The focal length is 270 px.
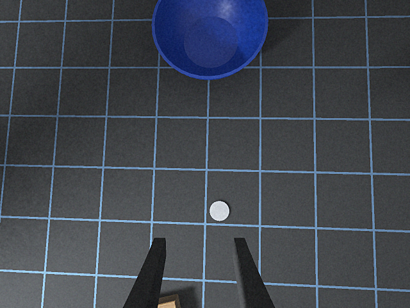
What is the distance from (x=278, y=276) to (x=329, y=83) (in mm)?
213

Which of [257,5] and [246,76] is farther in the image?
[246,76]

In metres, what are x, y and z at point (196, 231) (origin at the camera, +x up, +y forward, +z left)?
(-0.083, 0.285, 0.009)

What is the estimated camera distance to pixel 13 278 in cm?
29.2

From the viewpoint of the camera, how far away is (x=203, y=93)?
29.9 cm

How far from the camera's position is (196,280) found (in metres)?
0.280

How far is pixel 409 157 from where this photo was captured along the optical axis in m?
0.279

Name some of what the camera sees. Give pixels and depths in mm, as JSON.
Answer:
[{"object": "bowl", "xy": [209, 35], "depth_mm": 302}, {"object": "coin", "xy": [219, 210], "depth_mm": 284}]

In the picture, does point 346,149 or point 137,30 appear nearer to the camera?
point 346,149

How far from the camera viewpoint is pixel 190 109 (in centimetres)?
29.9

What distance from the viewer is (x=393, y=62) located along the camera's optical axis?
29.0 cm

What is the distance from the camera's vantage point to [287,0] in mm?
304

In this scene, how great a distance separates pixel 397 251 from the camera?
271 mm

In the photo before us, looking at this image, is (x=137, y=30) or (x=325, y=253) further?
(x=137, y=30)

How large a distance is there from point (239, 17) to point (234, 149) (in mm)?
145

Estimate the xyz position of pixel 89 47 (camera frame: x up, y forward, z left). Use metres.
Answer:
(0.126, 0.314, 0.137)

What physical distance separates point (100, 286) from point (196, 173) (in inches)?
6.24

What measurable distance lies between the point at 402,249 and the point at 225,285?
0.184 m
